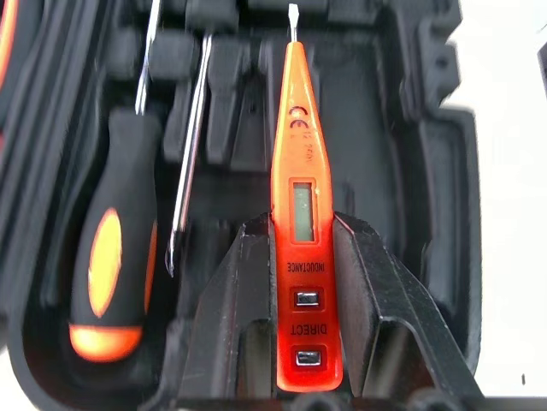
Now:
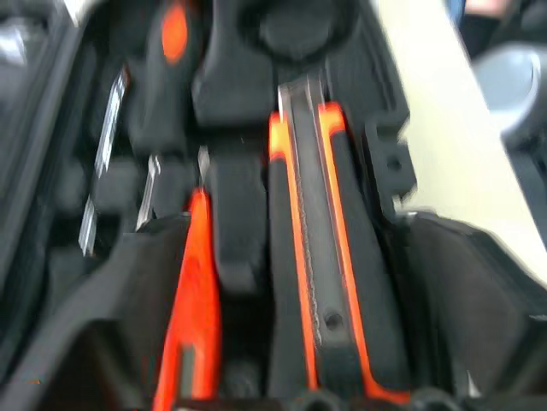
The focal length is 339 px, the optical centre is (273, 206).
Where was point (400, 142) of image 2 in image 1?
[448, 43]
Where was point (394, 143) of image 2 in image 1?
[443, 43]
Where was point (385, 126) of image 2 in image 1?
[438, 27]
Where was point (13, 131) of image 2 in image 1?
out of view
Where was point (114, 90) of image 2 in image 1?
out of view
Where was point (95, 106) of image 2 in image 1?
out of view
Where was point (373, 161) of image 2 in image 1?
[423, 58]
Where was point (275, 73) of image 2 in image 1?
out of view
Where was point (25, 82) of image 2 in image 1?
out of view
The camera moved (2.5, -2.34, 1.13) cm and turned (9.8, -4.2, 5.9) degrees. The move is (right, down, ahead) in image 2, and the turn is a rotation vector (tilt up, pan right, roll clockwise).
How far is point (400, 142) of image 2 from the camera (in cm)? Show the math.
Same point in image 1: (448, 43)
Lens distortion: small
Without the rotation = (448, 43) rotated by (-9.8, 4.2, -5.9) degrees = (453, 87)
Parallax in y = 87 − 142 = -55 px
Pixels from centre = 87 − 206 = -119 px
Depth = (focal length × move down − pixels from centre × move ahead) / parallax = (339 × (-2.34) − (-119) × 1.13) / (-55) = (-793.26 − (-134.47)) / (-55) = -658.79 / (-55) = 12.0 cm
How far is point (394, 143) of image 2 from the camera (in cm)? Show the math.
Same point in image 1: (443, 43)
Lens distortion: small
Without the rotation = (443, 43) rotated by (-9.8, 4.2, -5.9) degrees = (448, 88)
Parallax in y = 88 − 143 = -55 px
Pixels from centre = 88 − 206 = -118 px
Depth = (focal length × move down − pixels from centre × move ahead) / parallax = (339 × (-2.34) − (-118) × 1.13) / (-55) = (-793.26 − (-133.34)) / (-55) = -659.92 / (-55) = 12.0 cm
